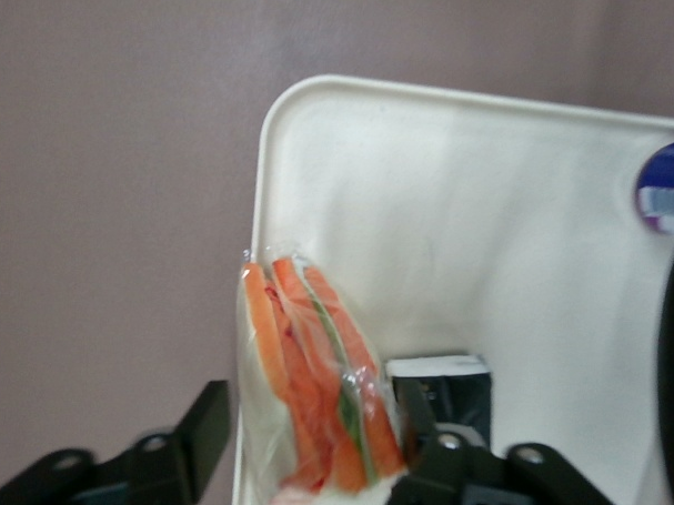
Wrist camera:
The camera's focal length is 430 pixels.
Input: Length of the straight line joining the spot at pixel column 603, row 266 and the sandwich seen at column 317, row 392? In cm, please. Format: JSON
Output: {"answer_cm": 17.5}
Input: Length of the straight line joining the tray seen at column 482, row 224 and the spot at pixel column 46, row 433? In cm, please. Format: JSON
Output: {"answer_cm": 27.5}
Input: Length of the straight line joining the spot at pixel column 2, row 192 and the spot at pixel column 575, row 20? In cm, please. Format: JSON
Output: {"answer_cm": 30.4}
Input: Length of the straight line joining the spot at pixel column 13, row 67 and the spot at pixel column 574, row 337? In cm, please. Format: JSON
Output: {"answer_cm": 32.6}
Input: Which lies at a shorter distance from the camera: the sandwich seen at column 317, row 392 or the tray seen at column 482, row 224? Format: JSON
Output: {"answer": "sandwich"}
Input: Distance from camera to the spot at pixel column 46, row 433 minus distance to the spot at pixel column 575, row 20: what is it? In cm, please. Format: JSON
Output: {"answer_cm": 4.3}
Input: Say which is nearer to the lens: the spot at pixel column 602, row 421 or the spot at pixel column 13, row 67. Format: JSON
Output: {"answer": "spot at pixel column 13, row 67"}
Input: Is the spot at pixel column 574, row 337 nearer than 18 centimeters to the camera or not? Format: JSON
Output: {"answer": false}
